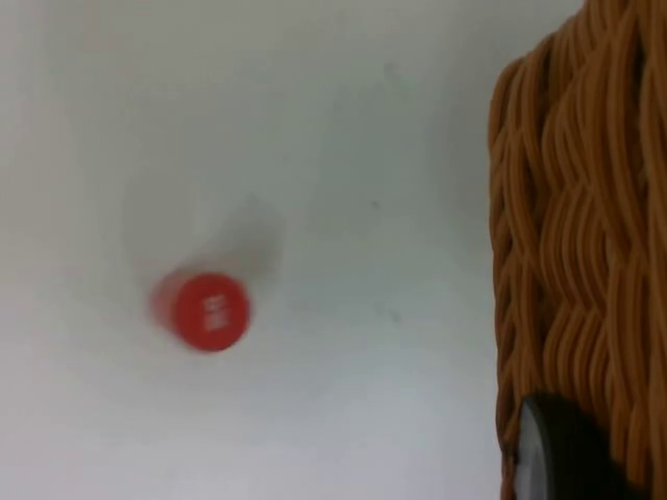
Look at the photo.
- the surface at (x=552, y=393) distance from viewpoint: 135 mm
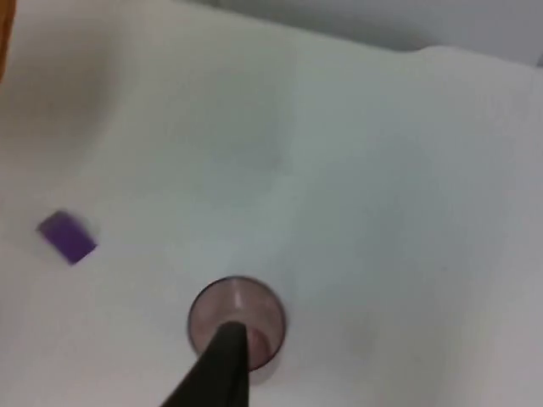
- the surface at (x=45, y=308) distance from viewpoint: 453 mm
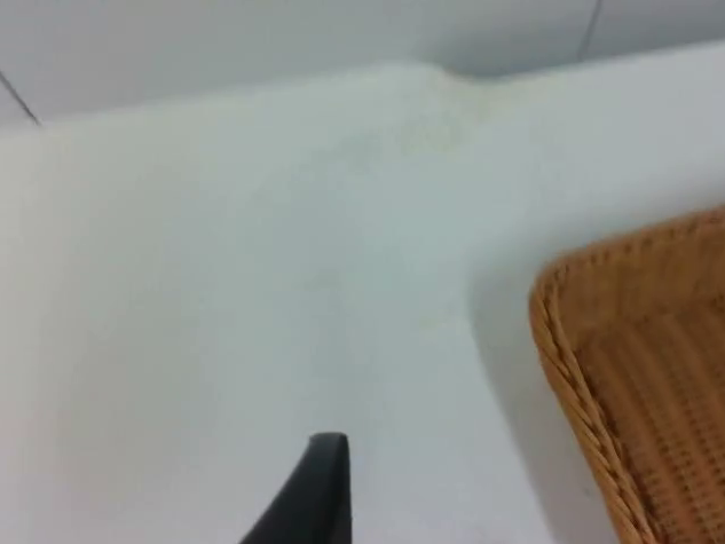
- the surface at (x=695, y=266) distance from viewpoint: 418 mm
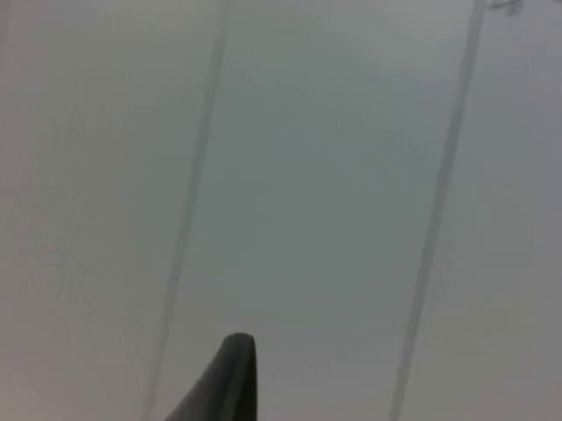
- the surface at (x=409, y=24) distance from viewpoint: 839 mm
